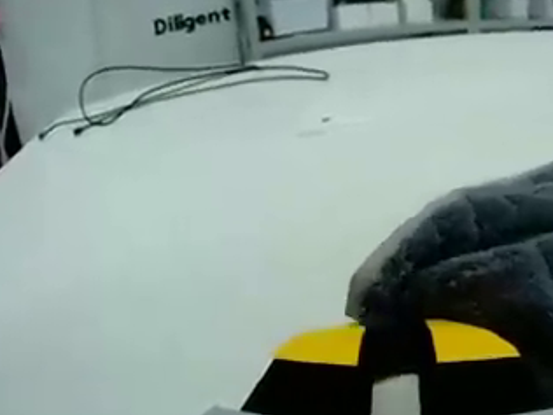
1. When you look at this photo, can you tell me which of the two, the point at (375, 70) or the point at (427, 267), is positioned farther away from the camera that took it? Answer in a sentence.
The more distant is the point at (375, 70).
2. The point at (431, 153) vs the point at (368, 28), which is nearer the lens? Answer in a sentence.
The point at (431, 153) sits closer.
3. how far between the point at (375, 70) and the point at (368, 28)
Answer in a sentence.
That's roughly 188.9 centimetres.
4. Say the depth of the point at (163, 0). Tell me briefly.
217.7 centimetres, roughly.
